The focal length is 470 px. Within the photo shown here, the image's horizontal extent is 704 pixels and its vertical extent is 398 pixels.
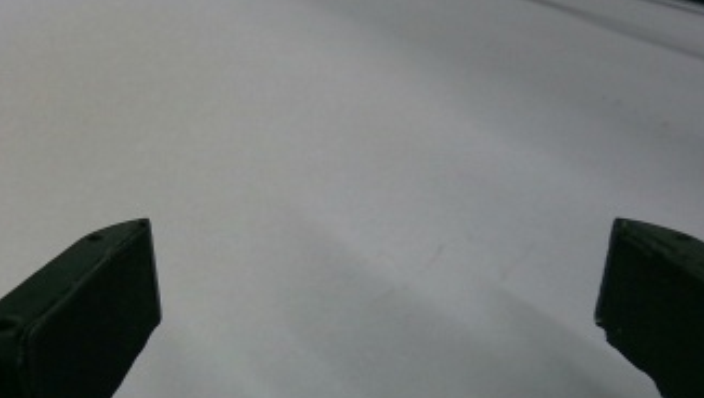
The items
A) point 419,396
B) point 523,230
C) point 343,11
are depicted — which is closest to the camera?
point 419,396

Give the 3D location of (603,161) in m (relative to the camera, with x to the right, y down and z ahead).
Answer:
(0.077, -0.012, 0.147)

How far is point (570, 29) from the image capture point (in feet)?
0.595

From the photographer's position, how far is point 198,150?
0.572 ft

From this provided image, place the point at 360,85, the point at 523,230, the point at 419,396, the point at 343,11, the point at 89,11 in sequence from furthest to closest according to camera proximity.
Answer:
1. the point at 89,11
2. the point at 343,11
3. the point at 360,85
4. the point at 523,230
5. the point at 419,396

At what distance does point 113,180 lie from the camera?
172 mm

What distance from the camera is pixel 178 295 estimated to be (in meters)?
0.141

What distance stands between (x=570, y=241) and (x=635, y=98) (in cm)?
6.1

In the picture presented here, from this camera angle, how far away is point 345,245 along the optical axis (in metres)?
0.143

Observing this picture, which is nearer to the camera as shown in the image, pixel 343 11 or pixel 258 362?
pixel 258 362

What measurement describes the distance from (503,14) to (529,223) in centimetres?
9.8

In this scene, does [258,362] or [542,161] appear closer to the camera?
[258,362]

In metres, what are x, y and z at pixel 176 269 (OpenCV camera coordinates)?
(-0.056, 0.022, 0.147)

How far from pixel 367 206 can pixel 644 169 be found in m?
0.083

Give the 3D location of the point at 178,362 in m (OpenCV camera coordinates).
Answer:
(-0.049, 0.046, 0.129)

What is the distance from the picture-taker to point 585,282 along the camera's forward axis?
12.6cm

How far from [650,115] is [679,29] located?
1.78 inches

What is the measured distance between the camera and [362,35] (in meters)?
0.197

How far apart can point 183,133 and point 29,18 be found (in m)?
0.152

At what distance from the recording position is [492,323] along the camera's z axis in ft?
0.406

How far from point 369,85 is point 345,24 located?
1.60 inches

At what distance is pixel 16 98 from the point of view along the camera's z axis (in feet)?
0.692

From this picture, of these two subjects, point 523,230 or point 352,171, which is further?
point 352,171
